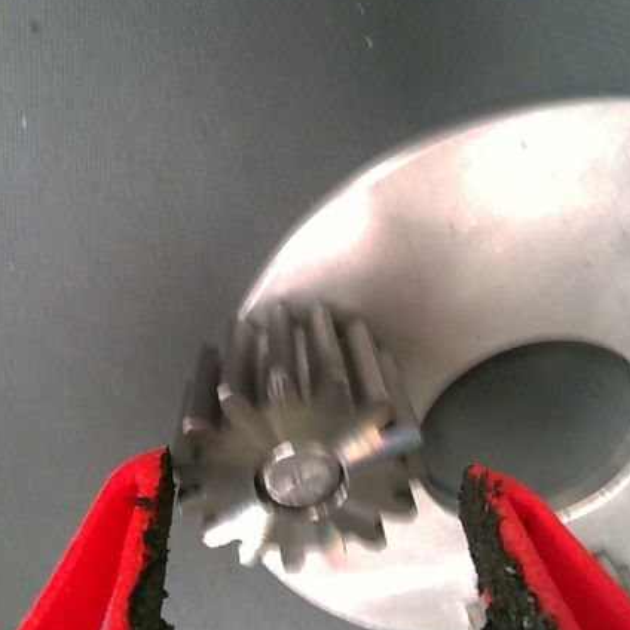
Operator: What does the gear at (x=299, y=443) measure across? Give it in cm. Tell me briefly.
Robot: The gear at (x=299, y=443): about 4 centimetres.
